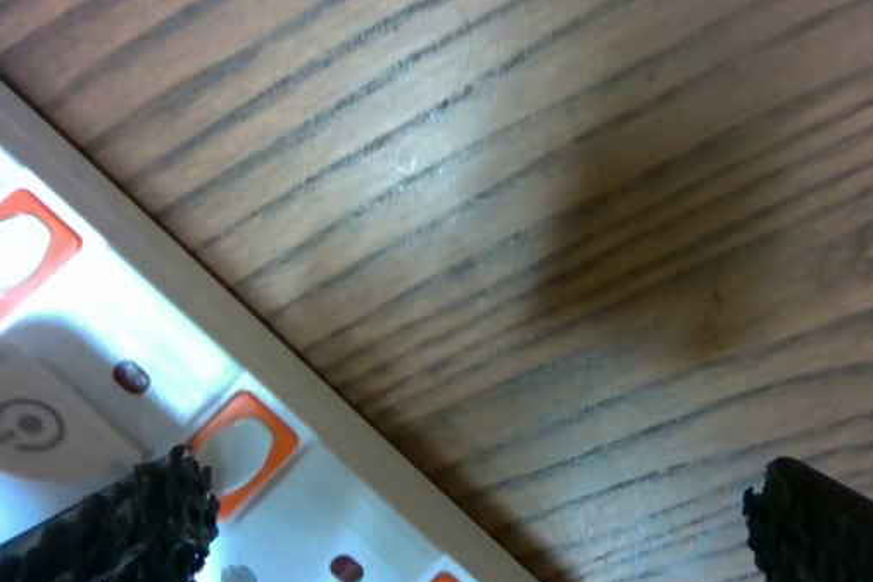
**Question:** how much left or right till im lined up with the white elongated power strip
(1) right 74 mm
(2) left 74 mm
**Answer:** (2)

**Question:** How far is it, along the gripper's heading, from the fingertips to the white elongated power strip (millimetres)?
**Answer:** 17 mm

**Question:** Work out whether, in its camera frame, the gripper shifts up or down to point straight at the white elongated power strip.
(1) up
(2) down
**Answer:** (1)

